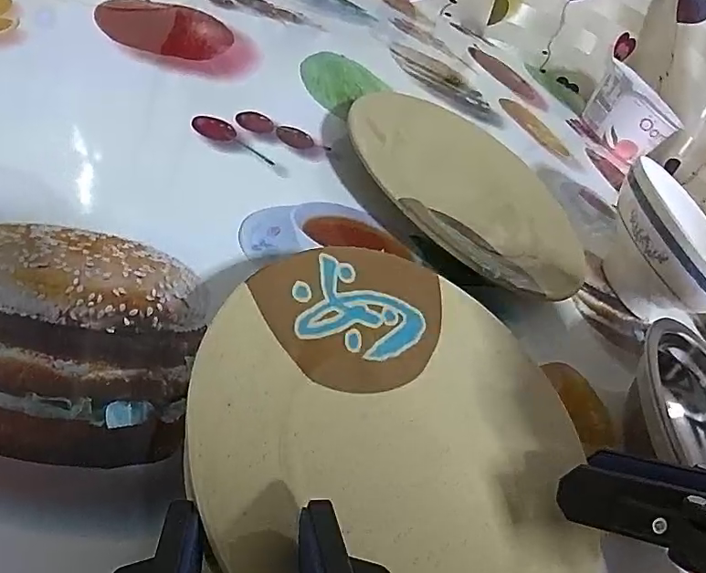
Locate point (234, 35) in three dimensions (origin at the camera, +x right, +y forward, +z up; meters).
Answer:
(-0.066, 0.320, 0.159)

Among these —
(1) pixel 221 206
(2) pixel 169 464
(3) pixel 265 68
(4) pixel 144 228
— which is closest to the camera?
(2) pixel 169 464

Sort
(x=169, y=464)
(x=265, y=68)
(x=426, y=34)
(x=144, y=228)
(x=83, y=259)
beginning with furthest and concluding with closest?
(x=426, y=34) → (x=265, y=68) → (x=144, y=228) → (x=83, y=259) → (x=169, y=464)

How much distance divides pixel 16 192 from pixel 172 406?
0.098 metres

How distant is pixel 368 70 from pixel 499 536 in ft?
1.015

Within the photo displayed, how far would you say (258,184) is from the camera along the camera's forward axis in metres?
0.231

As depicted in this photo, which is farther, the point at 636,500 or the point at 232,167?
the point at 232,167

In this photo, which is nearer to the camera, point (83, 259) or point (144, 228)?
point (83, 259)

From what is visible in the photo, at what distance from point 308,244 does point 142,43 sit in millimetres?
156

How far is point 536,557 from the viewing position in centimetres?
16.6

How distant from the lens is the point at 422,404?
0.180 metres

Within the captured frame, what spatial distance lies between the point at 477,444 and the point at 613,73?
1.796 ft

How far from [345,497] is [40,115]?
19.0 cm

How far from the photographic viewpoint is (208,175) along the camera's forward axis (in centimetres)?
22.1

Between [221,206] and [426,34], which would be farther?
[426,34]

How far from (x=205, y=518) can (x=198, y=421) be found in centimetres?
2.3

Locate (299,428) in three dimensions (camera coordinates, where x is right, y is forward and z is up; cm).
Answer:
(-1.4, 14.5, -3.7)

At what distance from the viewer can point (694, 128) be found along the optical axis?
2.019ft

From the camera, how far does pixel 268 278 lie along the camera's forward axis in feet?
0.524

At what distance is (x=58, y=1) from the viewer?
10.55 inches

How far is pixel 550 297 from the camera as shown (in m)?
0.253

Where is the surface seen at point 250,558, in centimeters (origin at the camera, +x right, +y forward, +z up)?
(-2.1, 11.3, -6.0)

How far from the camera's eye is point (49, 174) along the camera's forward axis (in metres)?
0.182
